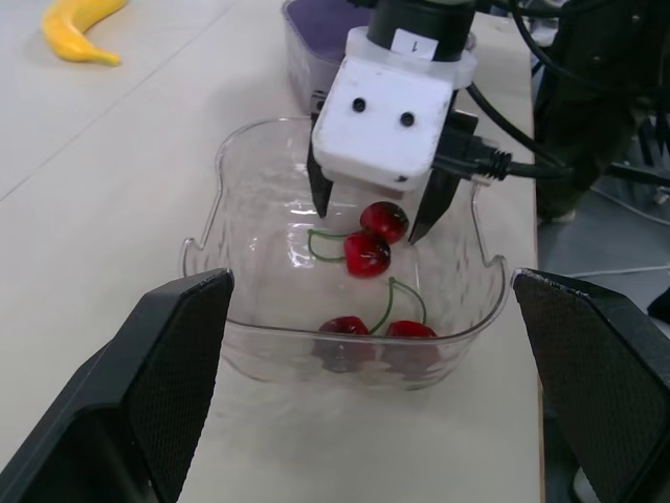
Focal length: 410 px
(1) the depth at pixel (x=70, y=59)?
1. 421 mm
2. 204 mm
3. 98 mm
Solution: 1
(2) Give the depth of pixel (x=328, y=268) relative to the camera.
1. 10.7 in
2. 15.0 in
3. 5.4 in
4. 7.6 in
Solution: 1
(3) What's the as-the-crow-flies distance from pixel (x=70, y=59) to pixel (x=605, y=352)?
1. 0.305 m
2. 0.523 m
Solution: 2
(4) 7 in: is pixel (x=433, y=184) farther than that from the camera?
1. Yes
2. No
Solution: 1
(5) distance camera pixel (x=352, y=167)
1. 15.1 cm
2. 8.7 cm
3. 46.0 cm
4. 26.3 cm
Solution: 1
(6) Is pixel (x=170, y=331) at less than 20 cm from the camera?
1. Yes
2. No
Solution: 1
